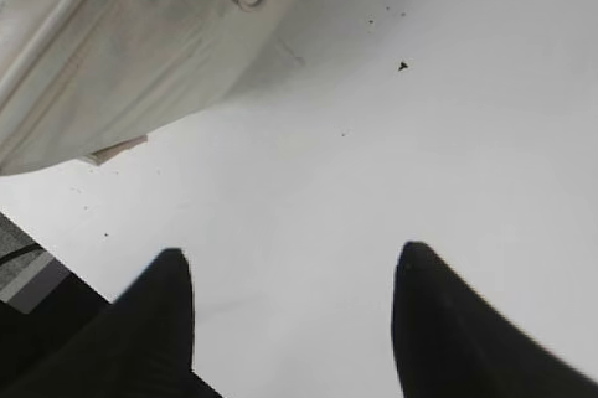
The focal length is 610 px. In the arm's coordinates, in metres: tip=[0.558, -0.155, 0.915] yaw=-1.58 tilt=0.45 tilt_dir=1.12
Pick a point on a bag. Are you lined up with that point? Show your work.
Bag: pixel (66, 25)
Going straight down, the gripper lands at: (427, 153)
Error right in the image ≈ -0.055 m
Error up in the image ≈ 0.052 m
Image right, in the arm's axes = (cos(yaw), sin(yaw)) = (cos(-1.58), sin(-1.58)) = (-0.009, -1.000)
Image up, in the arm's axes = (-sin(yaw), cos(yaw)) = (1.000, -0.009)
Move = error right × image right + error up × image up = -0.055 × (-0.009, -1.000) + 0.052 × (1.000, -0.009) = (0.052, 0.055) m
Target = tip + move = (0.558, -0.155) + (0.052, 0.055) = (0.610, -0.100) m
Length of the move = √(0.052² + 0.055²) = 0.076 m
Lined up (within 0.02 m)? 0.076 ≥ 0.02, so no
